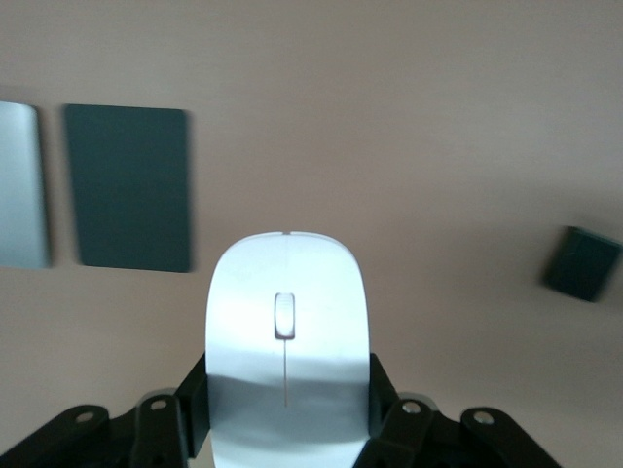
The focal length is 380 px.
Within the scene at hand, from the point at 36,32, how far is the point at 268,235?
0.486m

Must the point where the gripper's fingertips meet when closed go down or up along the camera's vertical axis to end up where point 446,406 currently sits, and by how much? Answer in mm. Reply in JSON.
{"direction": "down", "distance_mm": 181}

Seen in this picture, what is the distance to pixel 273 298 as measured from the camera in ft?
0.444

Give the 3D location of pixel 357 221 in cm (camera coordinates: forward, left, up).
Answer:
(48.0, -5.5, 2.1)

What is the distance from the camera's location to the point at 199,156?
46.5cm

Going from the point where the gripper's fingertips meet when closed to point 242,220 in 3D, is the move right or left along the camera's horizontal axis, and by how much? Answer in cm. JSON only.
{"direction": "left", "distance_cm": 8.1}

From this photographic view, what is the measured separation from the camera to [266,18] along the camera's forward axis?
42.4 cm

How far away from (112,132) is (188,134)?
0.095 m

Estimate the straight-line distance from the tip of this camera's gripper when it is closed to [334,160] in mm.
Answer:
338

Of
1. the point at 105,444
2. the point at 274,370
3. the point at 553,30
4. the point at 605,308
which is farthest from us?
the point at 605,308

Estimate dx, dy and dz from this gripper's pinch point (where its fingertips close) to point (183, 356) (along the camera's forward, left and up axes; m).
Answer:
(0.374, 0.177, -0.107)

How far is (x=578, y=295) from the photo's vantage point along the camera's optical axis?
1.583ft

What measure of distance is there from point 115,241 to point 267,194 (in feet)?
0.700

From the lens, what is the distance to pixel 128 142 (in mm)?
463

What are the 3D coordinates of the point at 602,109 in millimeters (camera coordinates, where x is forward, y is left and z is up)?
(436, -335, 150)

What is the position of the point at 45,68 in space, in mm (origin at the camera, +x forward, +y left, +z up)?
(446, 321, 202)

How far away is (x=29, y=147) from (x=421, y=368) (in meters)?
0.587

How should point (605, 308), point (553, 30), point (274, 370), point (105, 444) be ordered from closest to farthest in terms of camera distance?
point (105, 444) < point (274, 370) < point (553, 30) < point (605, 308)

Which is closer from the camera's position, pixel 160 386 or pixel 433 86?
pixel 433 86

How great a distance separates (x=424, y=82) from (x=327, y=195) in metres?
0.173

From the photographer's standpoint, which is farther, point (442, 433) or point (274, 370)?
point (274, 370)

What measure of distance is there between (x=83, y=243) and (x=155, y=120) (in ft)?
0.634

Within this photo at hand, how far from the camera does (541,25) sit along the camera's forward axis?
0.417 m

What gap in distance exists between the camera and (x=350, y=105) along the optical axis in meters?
0.445

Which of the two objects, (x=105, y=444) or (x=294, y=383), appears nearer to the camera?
(x=105, y=444)

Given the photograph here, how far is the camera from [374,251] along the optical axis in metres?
0.488

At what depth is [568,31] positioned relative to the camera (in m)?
0.418
